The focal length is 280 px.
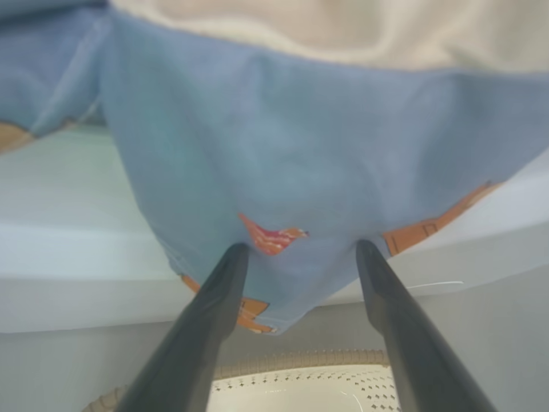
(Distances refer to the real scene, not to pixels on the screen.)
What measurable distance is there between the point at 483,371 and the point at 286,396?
26.1 centimetres

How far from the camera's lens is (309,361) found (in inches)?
7.51

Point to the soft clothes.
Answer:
[287, 160]

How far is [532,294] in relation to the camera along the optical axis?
0.362 m

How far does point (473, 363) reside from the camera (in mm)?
319

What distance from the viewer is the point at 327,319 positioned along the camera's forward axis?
334mm

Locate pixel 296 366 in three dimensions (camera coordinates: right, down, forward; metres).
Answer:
(0.015, 0.114, 0.191)

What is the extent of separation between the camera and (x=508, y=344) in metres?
0.329

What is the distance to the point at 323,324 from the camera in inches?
13.04

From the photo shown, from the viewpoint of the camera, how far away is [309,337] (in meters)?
0.323

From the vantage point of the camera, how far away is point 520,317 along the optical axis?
0.346m

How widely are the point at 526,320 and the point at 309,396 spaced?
1.101ft

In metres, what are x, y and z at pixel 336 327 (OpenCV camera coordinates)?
(0.077, 0.150, 0.330)
